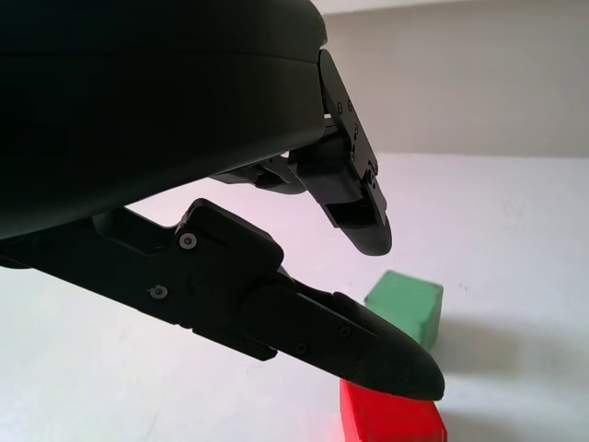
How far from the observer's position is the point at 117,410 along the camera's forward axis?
0.256 metres

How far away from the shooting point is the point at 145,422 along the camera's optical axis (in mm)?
246

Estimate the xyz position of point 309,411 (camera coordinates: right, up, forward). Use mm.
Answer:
(11, -127, 235)

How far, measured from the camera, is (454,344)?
0.881 feet

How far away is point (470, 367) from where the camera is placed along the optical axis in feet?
0.827

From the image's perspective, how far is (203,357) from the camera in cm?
28.2

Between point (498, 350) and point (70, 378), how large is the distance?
1.080ft

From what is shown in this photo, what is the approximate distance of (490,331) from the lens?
27.3 cm

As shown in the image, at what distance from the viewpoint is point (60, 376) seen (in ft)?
0.944

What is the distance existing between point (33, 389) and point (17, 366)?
39 mm

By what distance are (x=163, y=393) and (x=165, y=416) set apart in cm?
1.9

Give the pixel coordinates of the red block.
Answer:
(392, 419)

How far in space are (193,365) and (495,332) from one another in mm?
232

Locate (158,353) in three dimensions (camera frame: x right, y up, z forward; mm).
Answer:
(-110, -110, 293)

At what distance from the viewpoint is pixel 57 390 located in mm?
276
